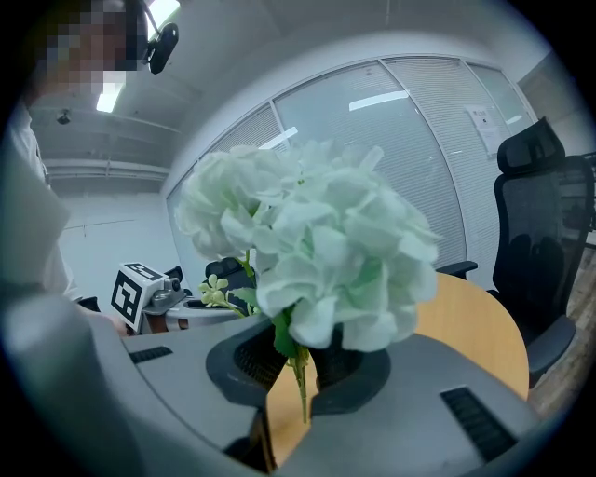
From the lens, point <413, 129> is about 684 millimeters away.
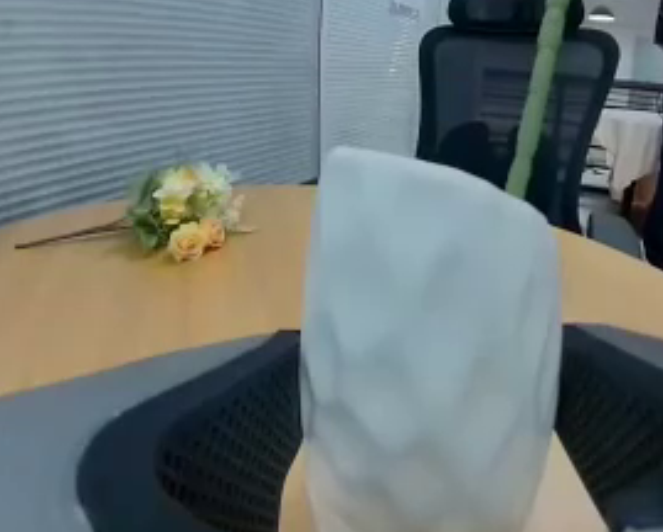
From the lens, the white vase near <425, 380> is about 74 millimeters away.
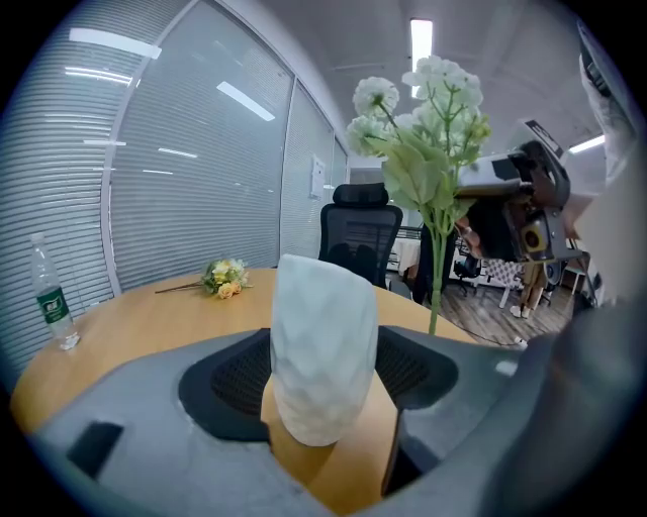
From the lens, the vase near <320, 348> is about 65 millimeters away.
